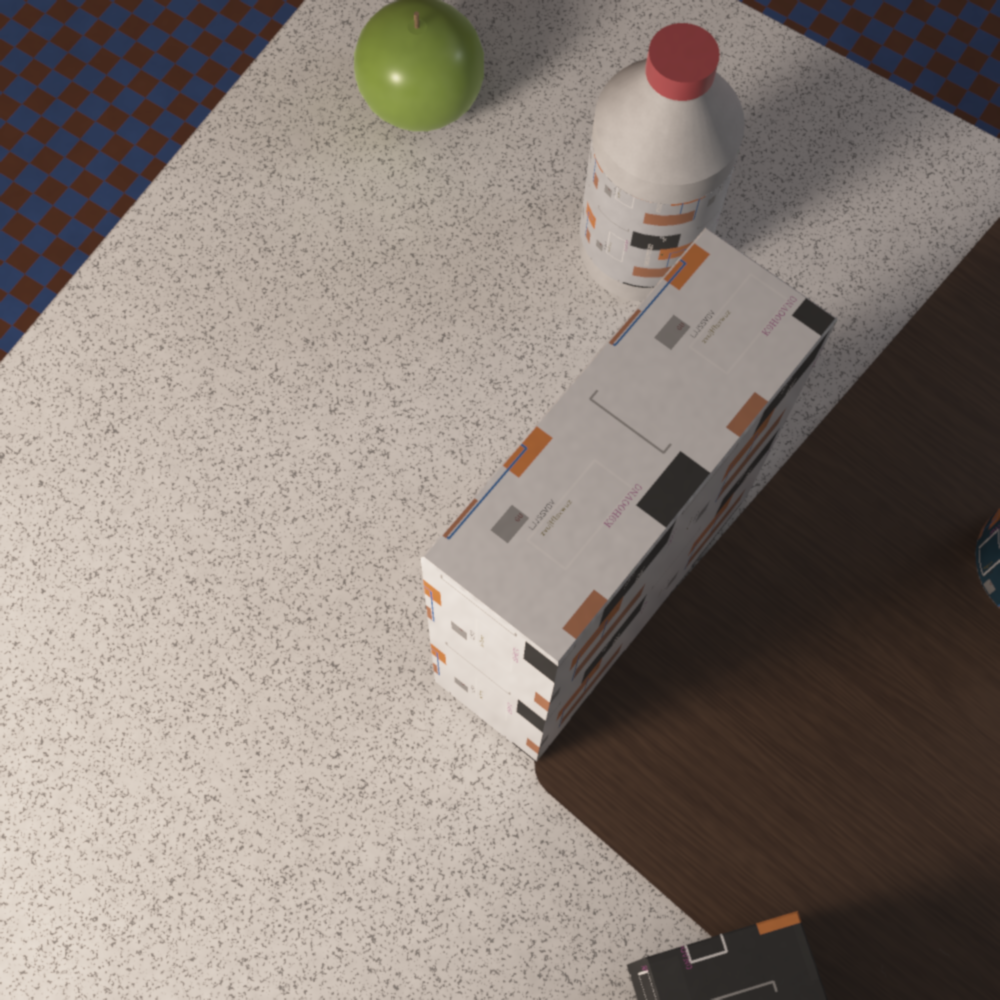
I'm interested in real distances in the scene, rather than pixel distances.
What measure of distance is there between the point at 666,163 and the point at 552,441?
18.8 centimetres

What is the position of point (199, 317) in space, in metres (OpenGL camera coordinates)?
(-0.154, 0.093, -0.759)

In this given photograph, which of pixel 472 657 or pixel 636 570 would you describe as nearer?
pixel 636 570

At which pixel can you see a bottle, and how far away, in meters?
(658, 161), 0.654 meters

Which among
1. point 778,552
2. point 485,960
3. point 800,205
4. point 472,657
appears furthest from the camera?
point 800,205

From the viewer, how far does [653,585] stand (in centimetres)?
60.9

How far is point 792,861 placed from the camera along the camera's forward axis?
0.671 m

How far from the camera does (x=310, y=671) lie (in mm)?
698

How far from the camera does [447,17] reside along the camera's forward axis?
0.751 m

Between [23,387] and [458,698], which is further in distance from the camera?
[23,387]

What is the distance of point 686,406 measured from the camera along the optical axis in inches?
20.92

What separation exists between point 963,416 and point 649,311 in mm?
270

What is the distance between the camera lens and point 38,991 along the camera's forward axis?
0.649m

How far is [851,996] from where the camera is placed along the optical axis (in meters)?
0.652

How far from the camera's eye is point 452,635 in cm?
58.1

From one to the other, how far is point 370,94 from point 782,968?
46.5 centimetres

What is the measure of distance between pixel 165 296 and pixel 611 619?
33.4 cm

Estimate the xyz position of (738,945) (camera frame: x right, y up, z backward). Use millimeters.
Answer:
(94, -176, -585)
